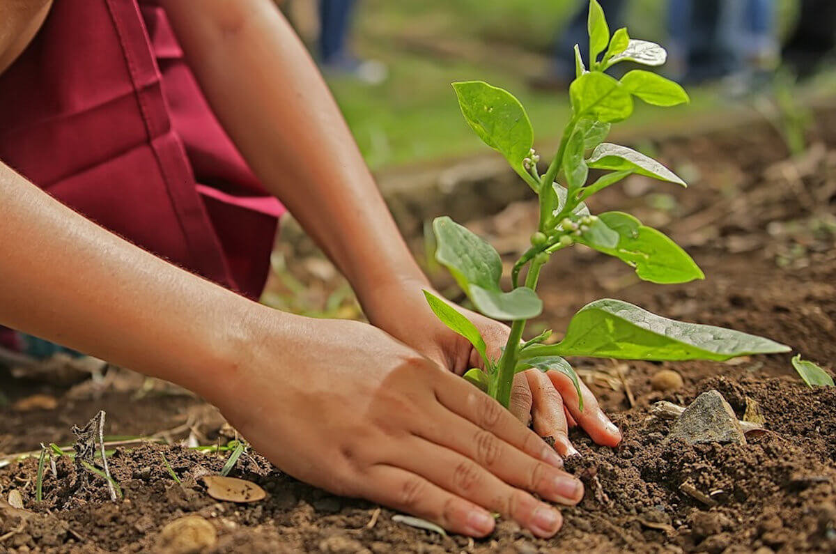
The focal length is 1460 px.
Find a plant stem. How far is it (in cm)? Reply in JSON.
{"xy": [513, 348], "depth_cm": 70.4}
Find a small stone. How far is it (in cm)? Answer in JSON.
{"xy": [707, 421], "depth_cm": 74.1}
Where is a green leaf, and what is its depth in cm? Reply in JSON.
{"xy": [651, 336], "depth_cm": 65.4}
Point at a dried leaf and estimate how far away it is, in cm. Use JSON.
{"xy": [233, 490], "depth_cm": 71.0}
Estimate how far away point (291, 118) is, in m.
0.889
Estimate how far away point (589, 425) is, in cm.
74.9
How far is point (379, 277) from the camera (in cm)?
82.0
